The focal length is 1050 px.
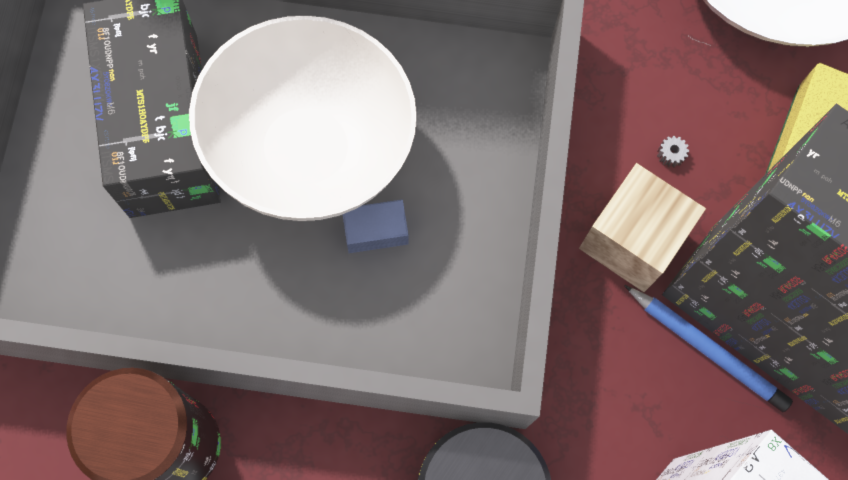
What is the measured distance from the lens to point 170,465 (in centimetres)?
57.3

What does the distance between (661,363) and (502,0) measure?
27.4cm

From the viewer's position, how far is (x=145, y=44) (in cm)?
69.1

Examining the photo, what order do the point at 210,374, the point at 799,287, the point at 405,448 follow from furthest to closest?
the point at 405,448
the point at 210,374
the point at 799,287

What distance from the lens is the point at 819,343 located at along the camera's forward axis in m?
0.616

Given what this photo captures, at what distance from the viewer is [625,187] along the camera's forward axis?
691mm

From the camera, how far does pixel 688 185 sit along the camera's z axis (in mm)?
750

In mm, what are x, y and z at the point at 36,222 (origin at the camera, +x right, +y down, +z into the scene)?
(-269, -12, 729)

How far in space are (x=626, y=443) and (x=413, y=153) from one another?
0.248 meters

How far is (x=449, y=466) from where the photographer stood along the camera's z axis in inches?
25.88

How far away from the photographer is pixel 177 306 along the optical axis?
0.714 metres

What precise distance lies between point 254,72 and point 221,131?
0.048m

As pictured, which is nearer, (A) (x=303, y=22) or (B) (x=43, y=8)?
(A) (x=303, y=22)

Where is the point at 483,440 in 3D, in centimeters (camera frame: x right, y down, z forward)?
(3.8, 12.7, 66.2)

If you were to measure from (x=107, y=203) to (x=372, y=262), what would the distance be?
0.625 ft

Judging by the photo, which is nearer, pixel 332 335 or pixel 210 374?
pixel 210 374

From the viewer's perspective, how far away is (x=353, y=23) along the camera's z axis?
776 millimetres
